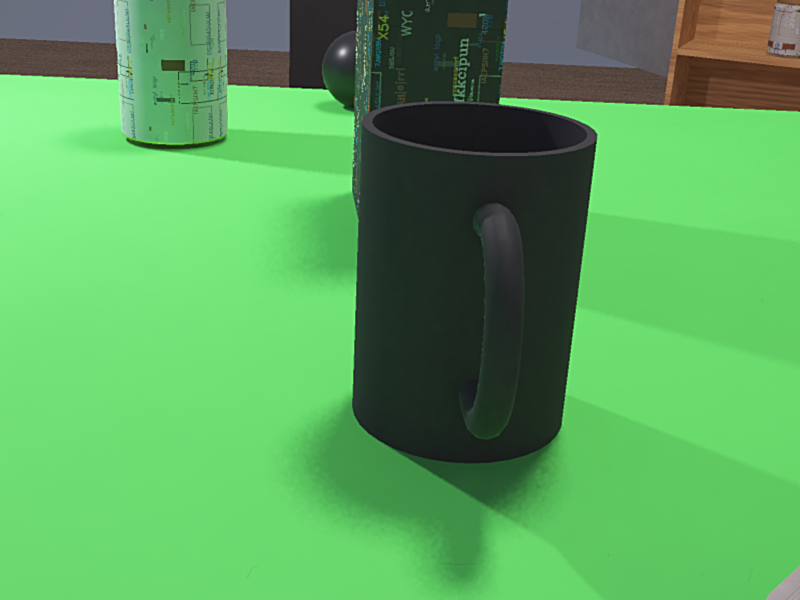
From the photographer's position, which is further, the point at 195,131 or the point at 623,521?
the point at 195,131

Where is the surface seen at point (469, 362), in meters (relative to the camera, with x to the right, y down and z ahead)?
(0.020, 0.018, 0.291)

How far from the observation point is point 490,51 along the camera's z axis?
1.452ft

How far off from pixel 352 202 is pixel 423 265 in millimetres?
262

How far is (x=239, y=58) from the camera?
457.0 centimetres

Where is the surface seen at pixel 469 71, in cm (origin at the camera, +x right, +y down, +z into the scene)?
(3.0, -10.0, 44.5)

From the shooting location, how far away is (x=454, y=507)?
28.2cm

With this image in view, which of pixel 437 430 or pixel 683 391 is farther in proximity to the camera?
pixel 683 391

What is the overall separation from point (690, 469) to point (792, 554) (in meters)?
0.044

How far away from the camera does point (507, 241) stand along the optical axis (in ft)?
0.824

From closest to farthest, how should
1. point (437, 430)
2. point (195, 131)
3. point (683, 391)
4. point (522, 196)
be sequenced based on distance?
point (522, 196) < point (437, 430) < point (683, 391) < point (195, 131)

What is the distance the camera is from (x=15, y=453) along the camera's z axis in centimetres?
29.7

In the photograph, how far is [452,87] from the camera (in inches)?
17.60

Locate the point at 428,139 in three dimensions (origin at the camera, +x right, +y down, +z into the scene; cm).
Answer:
(0.9, -5.2, 33.0)

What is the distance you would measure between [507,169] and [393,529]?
10.0 centimetres

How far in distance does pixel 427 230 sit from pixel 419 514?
7.8cm

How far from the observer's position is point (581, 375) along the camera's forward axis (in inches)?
14.25

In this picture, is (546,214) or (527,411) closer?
(546,214)

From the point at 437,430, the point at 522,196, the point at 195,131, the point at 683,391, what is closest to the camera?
the point at 522,196

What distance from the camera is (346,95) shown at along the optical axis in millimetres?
733

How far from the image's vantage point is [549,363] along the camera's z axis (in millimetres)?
302

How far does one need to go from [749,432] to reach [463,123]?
136 mm

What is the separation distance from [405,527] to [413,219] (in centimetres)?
8.3
